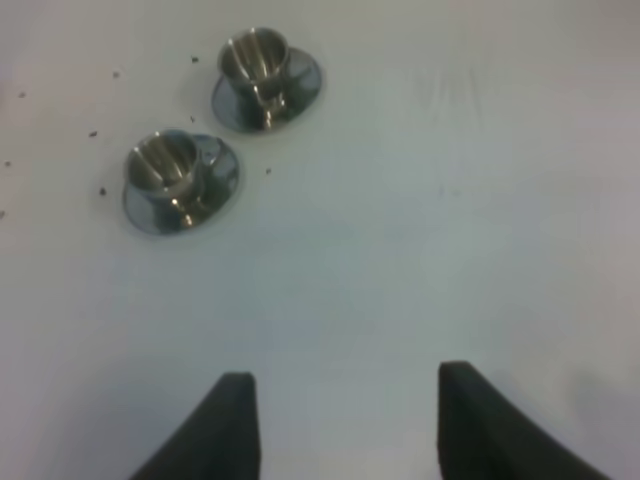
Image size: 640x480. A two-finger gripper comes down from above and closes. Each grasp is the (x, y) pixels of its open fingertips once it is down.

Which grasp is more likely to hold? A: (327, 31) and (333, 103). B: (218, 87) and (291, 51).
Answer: B

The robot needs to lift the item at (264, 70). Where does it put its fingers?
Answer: [[225, 108], [301, 47]]

